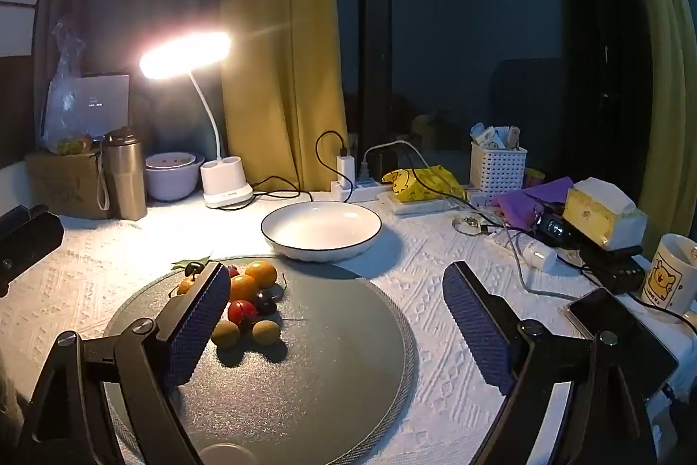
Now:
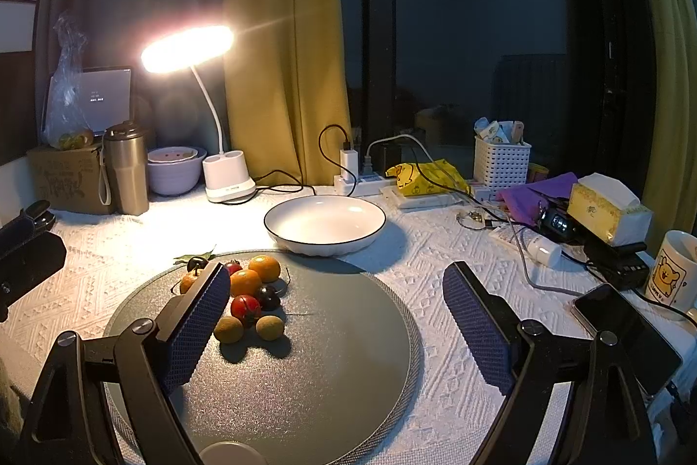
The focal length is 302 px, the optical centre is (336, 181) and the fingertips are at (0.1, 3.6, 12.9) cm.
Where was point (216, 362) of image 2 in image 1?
[213, 365]
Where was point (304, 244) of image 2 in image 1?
[300, 250]
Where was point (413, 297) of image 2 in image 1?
[408, 302]
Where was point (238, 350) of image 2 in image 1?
[235, 355]
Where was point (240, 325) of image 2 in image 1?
[236, 330]
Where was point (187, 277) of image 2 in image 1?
[184, 282]
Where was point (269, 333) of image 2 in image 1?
[265, 337]
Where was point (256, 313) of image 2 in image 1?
[252, 318]
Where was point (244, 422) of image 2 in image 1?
[240, 425]
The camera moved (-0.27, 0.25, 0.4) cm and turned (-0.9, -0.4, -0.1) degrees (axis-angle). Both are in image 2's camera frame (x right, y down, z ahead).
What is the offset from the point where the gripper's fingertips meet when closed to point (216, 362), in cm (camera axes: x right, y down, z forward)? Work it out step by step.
Match in image 1: (213, 365)
Lens distortion: too large to triangulate
Depth ≈ 20.9 cm
Right of the camera ≈ -10.2 cm
Down from the camera ≈ 15.4 cm
Offset = (right, down, depth) − fingertips = (-10.2, 15.4, 20.9) − (0.1, 3.6, 12.9) = (-10.3, 11.8, 8.0) cm
Between the fingers? no
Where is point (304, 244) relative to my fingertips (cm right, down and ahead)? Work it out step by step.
Match in image 1: (300, 250)
Lens distortion: small
With the camera's turn undone = (300, 250) rotated by (0.9, 0.4, 0.1) degrees = (302, 245)
Parallax in x = 302 − 304 = -2 px, too small to triangulate
Depth ≈ 35.6 cm
Right of the camera ≈ -3.9 cm
Down from the camera ≈ 7.6 cm
Offset = (right, down, depth) − fingertips = (-3.9, 7.6, 35.6) − (0.1, 3.6, 12.9) = (-4.0, 4.0, 22.7) cm
Between the fingers? no
